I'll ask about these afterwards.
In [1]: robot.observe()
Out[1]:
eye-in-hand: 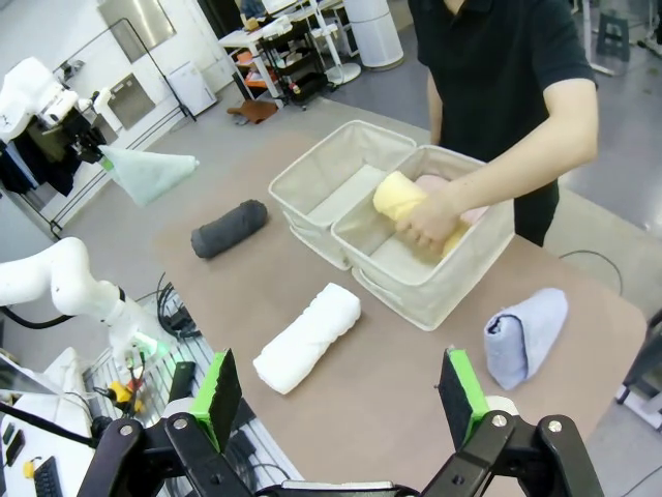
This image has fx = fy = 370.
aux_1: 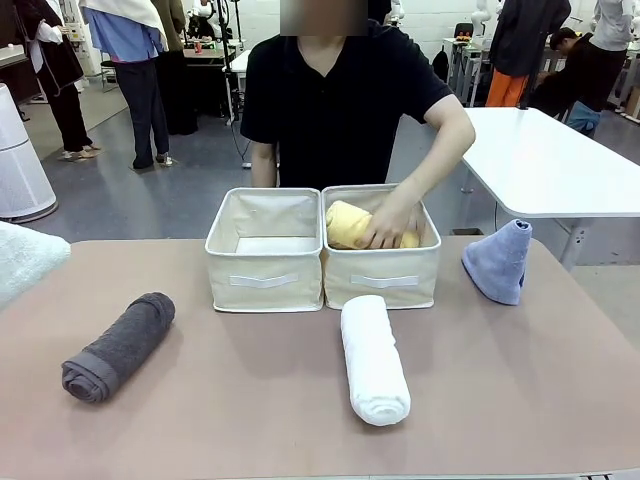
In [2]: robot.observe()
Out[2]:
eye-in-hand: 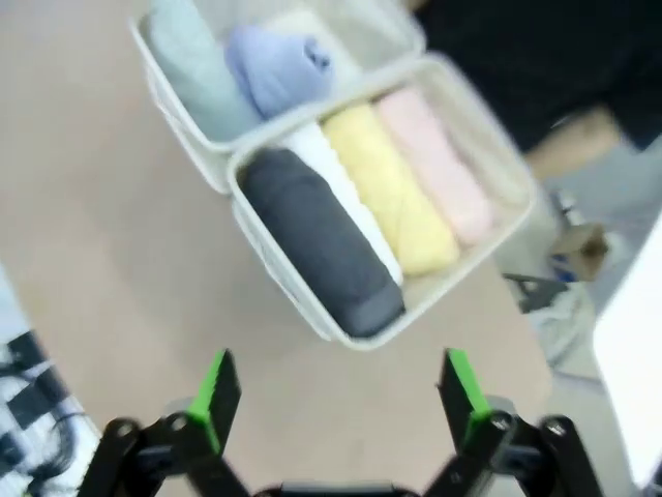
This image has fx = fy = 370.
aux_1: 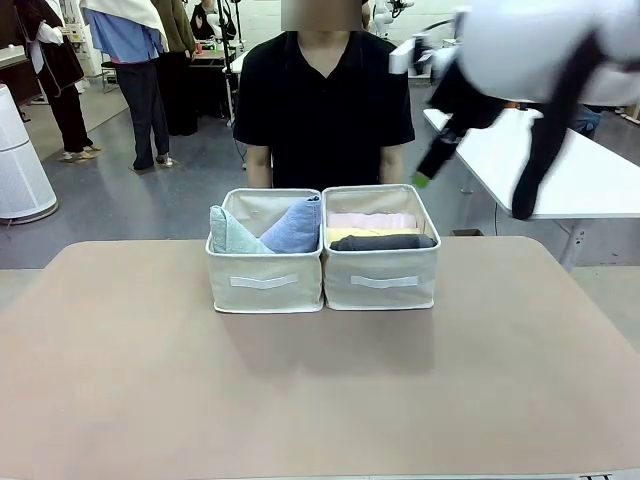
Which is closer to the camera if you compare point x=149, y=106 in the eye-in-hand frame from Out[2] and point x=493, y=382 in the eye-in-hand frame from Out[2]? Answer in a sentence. Of point x=149, y=106 in the eye-in-hand frame from Out[2] and point x=493, y=382 in the eye-in-hand frame from Out[2], the one in front from the camera's view is point x=149, y=106 in the eye-in-hand frame from Out[2].
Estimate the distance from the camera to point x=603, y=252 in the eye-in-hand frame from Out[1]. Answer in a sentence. The distance from the camera to point x=603, y=252 in the eye-in-hand frame from Out[1] is 1.46 metres.
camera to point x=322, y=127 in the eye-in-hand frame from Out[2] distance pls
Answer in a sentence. Point x=322, y=127 in the eye-in-hand frame from Out[2] lies at roughly 0.42 metres from the camera.
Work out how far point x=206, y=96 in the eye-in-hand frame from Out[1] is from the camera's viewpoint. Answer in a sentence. Point x=206, y=96 in the eye-in-hand frame from Out[1] is at a depth of 3.82 metres.
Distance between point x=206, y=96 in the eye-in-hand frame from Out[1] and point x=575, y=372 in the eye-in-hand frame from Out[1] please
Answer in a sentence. Taking depth into account, point x=206, y=96 in the eye-in-hand frame from Out[1] and point x=575, y=372 in the eye-in-hand frame from Out[1] are 4.29 metres apart.
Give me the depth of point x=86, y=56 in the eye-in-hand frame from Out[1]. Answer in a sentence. The estimated depth of point x=86, y=56 in the eye-in-hand frame from Out[1] from the camera is 2.98 metres.
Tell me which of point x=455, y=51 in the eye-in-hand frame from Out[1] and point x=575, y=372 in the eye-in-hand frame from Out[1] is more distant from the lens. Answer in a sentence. Of point x=455, y=51 in the eye-in-hand frame from Out[1] and point x=575, y=372 in the eye-in-hand frame from Out[1], the one with the larger depth is point x=455, y=51 in the eye-in-hand frame from Out[1].
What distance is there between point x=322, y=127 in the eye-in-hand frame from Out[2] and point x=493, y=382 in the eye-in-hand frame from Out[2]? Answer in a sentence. The straight-line distance between point x=322, y=127 in the eye-in-hand frame from Out[2] and point x=493, y=382 in the eye-in-hand frame from Out[2] is 0.44 metres.
